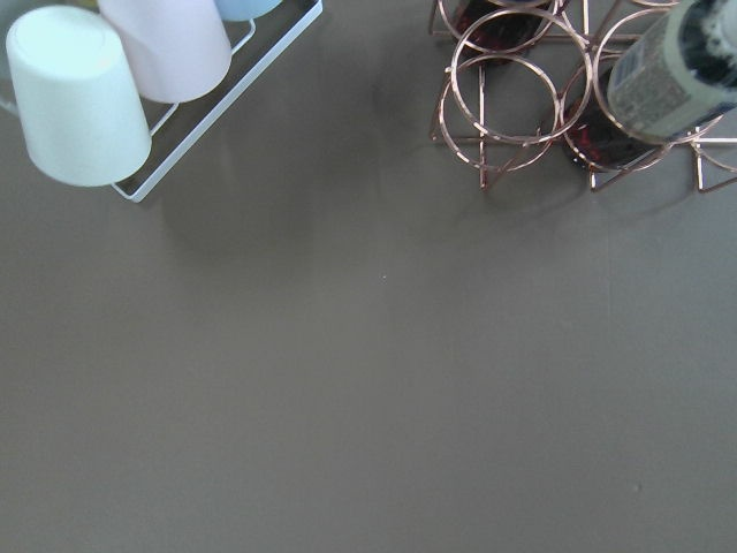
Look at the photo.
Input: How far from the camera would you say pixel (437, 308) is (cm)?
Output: Approx. 38.5 cm
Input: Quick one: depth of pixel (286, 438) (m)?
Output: Approx. 0.373 m
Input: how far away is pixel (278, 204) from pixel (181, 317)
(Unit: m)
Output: Approx. 0.107 m
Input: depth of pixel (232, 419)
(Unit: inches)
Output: Approx. 14.7 in
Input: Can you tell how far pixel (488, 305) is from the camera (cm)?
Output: Approx. 38.4 cm
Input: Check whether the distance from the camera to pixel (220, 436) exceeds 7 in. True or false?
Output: True
